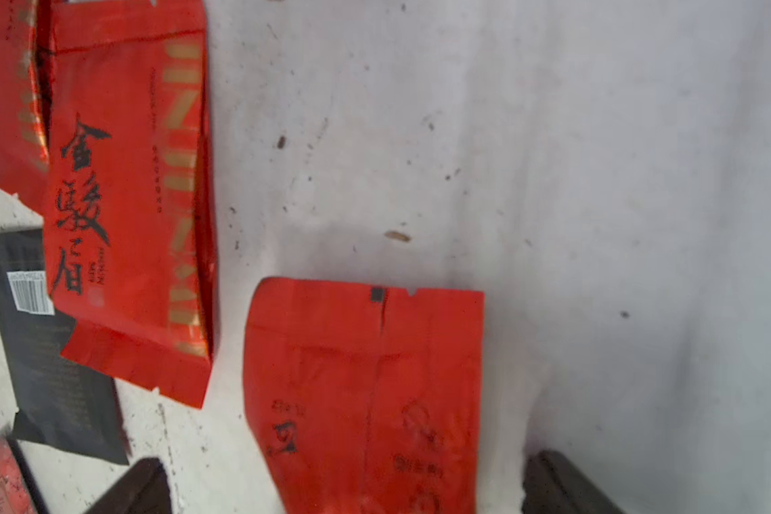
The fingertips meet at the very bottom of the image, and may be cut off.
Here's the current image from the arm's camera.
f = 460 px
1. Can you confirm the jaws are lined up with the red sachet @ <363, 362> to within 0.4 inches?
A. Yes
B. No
B
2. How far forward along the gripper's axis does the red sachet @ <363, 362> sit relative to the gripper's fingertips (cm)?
1.0 centimetres
